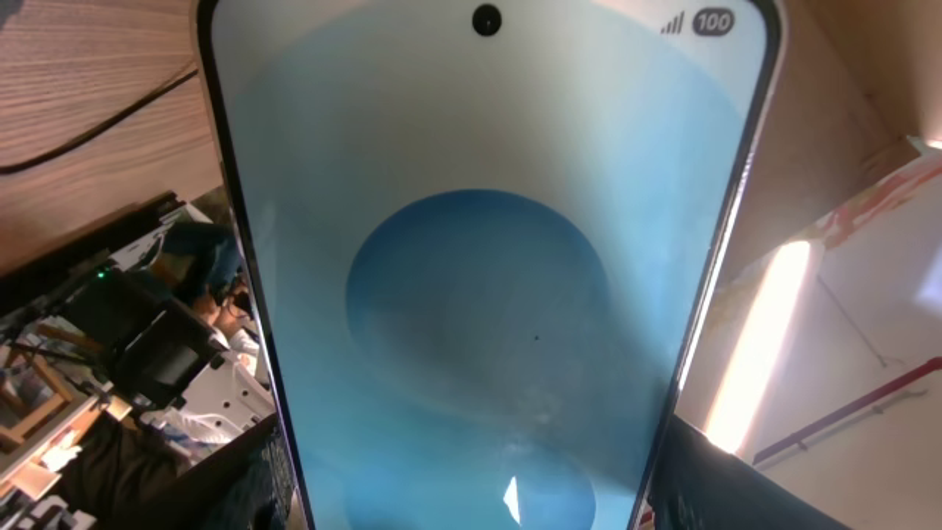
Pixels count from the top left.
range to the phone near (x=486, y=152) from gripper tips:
6 centimetres
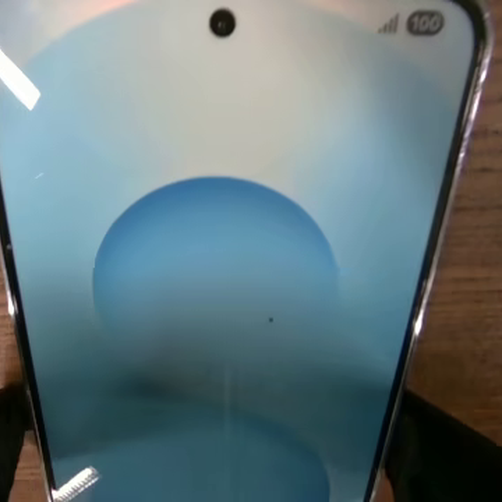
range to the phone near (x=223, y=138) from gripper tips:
6 centimetres
